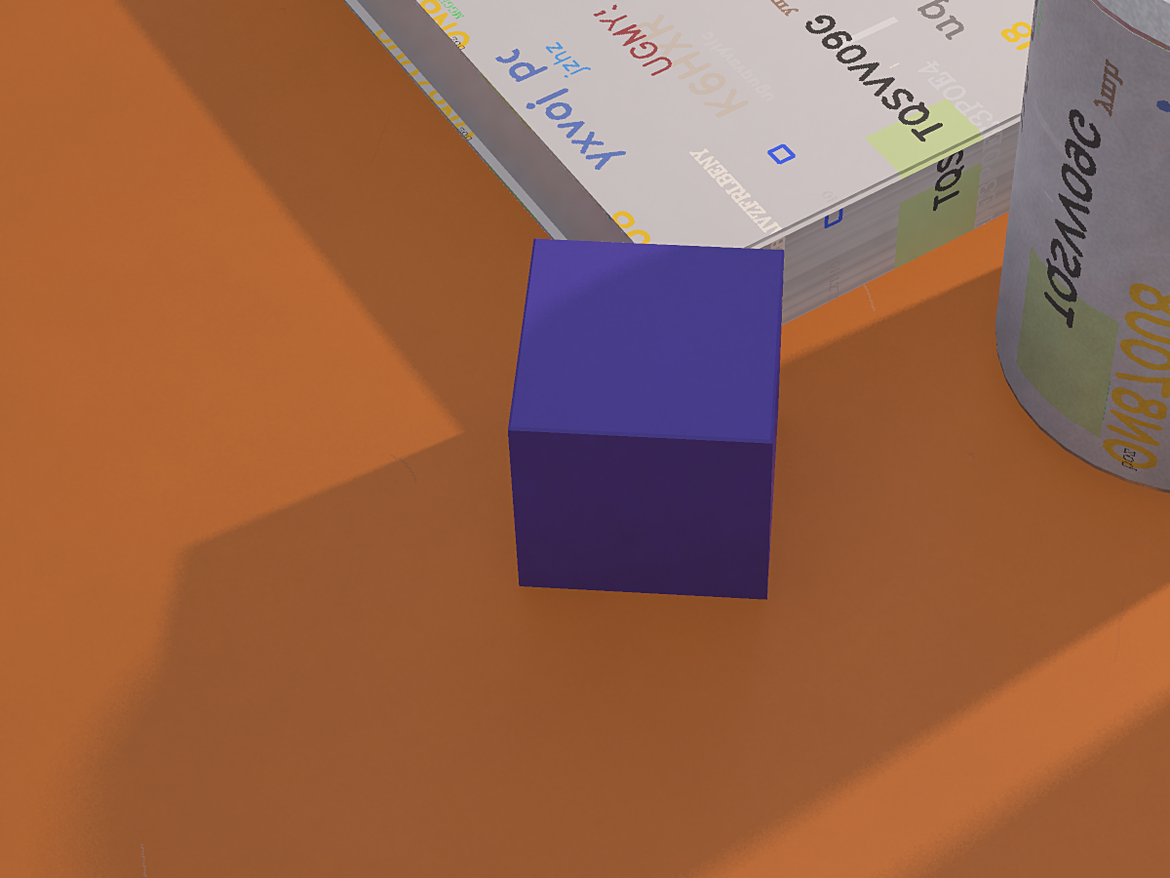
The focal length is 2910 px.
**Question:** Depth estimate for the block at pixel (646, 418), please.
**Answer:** roughly 48.1 cm

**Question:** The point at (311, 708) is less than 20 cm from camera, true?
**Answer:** no

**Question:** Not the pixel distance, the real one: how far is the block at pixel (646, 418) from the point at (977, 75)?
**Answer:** roughly 12.0 cm

